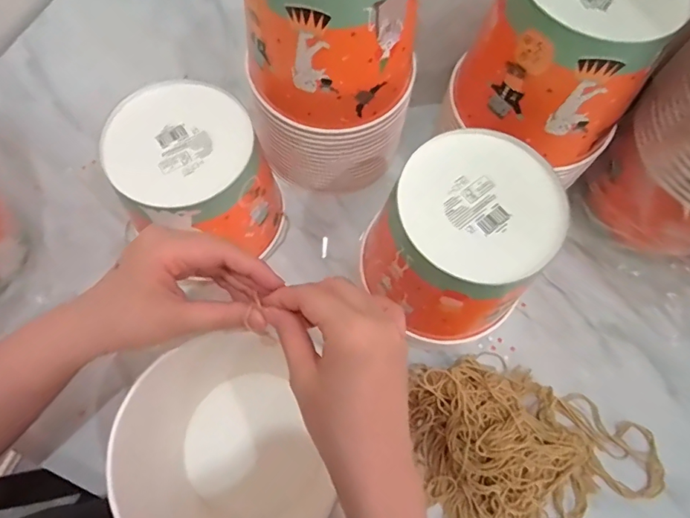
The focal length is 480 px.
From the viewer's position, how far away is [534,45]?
1.158 feet

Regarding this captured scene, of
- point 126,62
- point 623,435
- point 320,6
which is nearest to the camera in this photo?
point 320,6

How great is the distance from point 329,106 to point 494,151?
0.144 metres

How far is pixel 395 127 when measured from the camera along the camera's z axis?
481mm

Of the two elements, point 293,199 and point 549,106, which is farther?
point 293,199

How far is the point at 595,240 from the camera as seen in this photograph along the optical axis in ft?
1.728

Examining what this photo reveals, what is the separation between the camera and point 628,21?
344 millimetres

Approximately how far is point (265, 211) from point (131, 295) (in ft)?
0.628

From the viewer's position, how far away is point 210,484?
1.431ft

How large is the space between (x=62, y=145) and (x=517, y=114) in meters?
0.509

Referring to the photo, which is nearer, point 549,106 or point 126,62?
point 549,106

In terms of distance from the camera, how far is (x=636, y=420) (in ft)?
1.576

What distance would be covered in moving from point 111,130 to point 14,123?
0.247 meters

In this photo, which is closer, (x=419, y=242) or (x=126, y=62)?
(x=419, y=242)

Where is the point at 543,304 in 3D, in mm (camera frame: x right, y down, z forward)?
(220, 51, 531)

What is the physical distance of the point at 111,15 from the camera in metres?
0.609

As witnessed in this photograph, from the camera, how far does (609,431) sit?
0.476m

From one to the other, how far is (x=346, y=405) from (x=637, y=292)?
402 millimetres

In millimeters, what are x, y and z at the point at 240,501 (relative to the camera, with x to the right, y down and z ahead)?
(-95, 220, 435)

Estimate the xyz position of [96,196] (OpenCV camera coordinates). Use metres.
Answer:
(-0.285, -0.071, 0.548)

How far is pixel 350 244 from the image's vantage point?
52.0 centimetres

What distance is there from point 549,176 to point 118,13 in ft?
1.857

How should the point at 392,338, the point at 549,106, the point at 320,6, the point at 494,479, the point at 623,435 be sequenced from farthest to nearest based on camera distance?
the point at 623,435
the point at 494,479
the point at 549,106
the point at 320,6
the point at 392,338
